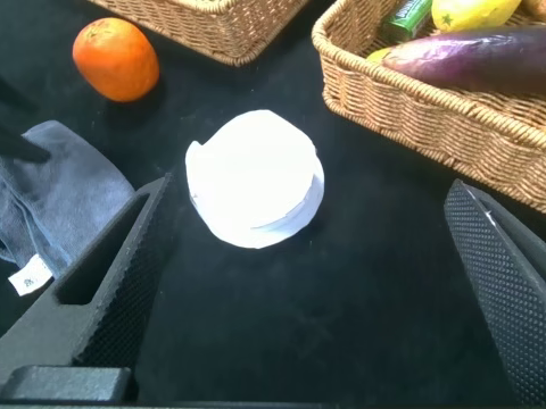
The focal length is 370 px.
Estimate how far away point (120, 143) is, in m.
0.365
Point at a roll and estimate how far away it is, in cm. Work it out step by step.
Location: (253, 176)
Edge pixels: (195, 210), (315, 150)
Size in pixels = √((315 - 195)² + (210 - 150)²) = 134 px
Actual size ≈ 9.9 cm
Distance = focal length × actual size / size in pixels = 370 × 9.9 / 134 = 27.3 cm
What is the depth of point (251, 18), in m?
0.346
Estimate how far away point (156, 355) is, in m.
0.265
